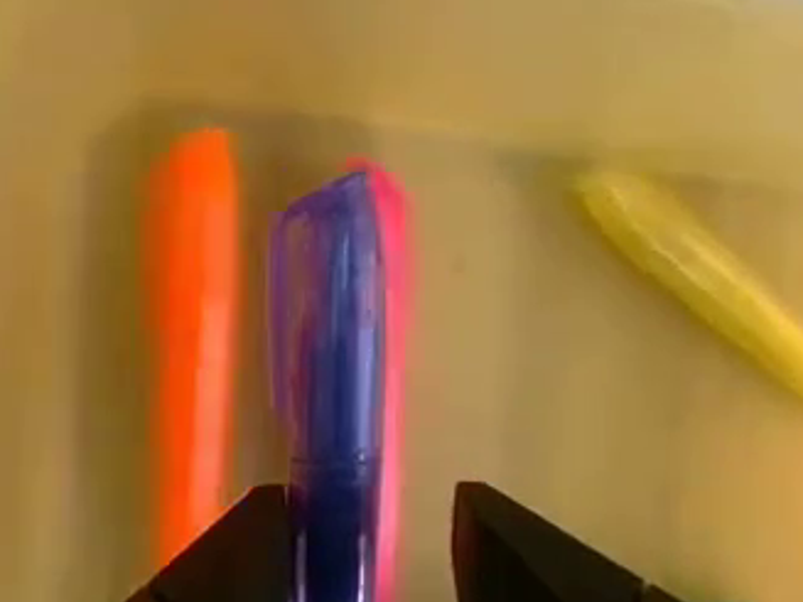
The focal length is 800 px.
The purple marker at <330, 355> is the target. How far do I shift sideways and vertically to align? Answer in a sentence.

The gripper is lined up with the purple marker at <330, 355> once it moves 0.5 centimeters left and 2.0 centimeters up.

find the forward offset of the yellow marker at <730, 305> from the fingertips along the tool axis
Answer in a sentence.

In the gripper's forward direction, the gap from the tips to the yellow marker at <730, 305> measures 5.6 centimeters.

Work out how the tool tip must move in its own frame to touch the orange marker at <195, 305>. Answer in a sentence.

The three-part move needed to put the fingertips on the orange marker at <195, 305> is 2.7 centimeters left, 1.9 centimeters up and 3.8 centimeters forward.

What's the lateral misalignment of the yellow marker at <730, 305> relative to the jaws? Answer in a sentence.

In the left-right direction, the yellow marker at <730, 305> is displaced from the claw by 7.6 centimeters right.

